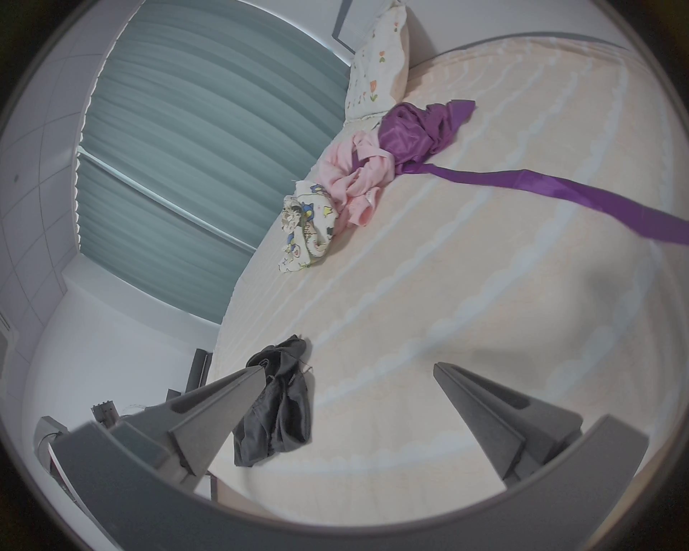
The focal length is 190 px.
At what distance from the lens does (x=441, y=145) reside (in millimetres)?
214

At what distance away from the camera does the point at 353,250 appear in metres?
0.288

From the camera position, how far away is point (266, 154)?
125.2cm

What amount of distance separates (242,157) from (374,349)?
168.7 cm

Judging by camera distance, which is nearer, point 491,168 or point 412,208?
point 491,168

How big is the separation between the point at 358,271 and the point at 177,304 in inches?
115.43

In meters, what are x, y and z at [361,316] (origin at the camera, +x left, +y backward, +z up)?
(-0.020, -0.212, -0.047)

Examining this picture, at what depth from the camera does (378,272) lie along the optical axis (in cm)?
22.1

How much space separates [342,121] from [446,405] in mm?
1691

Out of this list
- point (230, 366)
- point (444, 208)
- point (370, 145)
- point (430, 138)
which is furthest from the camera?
point (230, 366)

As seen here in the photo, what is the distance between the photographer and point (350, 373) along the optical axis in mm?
185

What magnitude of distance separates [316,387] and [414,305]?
16.0cm

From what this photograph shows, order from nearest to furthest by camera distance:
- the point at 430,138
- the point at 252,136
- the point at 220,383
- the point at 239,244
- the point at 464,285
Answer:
the point at 220,383, the point at 464,285, the point at 430,138, the point at 252,136, the point at 239,244

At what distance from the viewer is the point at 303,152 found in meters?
1.309

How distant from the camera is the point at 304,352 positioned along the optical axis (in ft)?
0.878

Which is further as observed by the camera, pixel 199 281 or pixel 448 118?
pixel 199 281

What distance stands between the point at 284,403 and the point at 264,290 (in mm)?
471

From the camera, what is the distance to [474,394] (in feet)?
0.179

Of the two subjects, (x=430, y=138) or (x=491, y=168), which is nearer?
(x=491, y=168)

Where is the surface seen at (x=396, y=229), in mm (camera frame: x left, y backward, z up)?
(-68, -230, 60)

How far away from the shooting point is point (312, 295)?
12.79 inches

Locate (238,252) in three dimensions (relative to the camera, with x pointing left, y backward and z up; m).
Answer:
(1.095, -1.771, 0.249)

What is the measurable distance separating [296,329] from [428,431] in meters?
0.261
